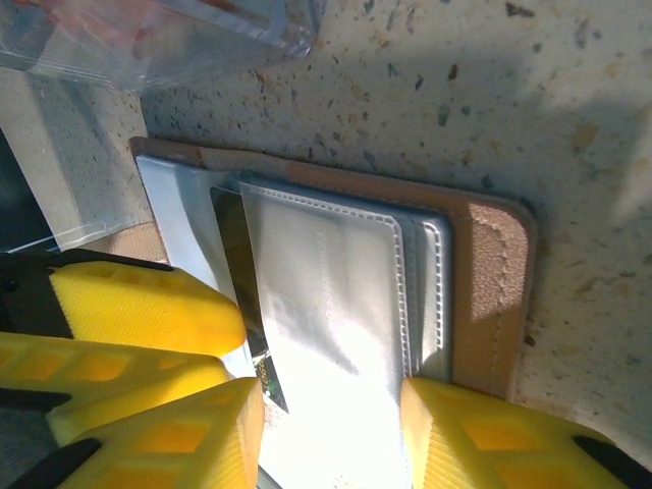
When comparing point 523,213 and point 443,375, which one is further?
point 443,375

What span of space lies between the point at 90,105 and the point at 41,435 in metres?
0.18

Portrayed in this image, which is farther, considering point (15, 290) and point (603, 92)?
point (15, 290)

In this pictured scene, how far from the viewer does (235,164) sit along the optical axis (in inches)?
4.70

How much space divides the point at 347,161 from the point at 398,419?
66mm

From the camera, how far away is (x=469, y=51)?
0.06 metres

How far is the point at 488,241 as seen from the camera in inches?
2.65

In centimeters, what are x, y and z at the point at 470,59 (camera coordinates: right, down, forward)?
(2.2, -2.9, 6.1)

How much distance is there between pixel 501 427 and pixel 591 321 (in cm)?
2.3

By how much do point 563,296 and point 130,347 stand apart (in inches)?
3.80

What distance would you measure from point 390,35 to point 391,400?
0.267 ft

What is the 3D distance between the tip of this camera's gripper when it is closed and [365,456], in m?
0.05

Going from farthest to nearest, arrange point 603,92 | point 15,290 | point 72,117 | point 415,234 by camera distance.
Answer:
point 72,117
point 15,290
point 415,234
point 603,92

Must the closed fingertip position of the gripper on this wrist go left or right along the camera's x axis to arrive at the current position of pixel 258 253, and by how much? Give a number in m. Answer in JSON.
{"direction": "left", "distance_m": 0.021}

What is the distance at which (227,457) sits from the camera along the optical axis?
0.210 feet

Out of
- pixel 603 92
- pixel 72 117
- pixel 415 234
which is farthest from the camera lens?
pixel 72 117

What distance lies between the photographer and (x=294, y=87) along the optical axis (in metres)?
0.09

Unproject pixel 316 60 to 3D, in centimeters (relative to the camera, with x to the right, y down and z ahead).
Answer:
(-0.2, -3.9, 8.3)

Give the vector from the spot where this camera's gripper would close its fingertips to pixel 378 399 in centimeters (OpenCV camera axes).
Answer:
(1.2, 0.5, 1.0)

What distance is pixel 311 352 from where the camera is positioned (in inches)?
4.61

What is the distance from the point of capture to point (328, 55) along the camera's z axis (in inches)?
3.16

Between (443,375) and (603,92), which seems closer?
(603,92)

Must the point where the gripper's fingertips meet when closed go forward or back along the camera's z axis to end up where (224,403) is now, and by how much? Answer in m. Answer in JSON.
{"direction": "back", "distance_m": 0.018}

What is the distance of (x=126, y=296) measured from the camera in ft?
0.42

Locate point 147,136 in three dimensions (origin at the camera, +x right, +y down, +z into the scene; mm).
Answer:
(-75, -47, 165)

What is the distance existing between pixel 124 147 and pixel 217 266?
9.3 centimetres

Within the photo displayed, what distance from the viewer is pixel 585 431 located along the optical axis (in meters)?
0.06
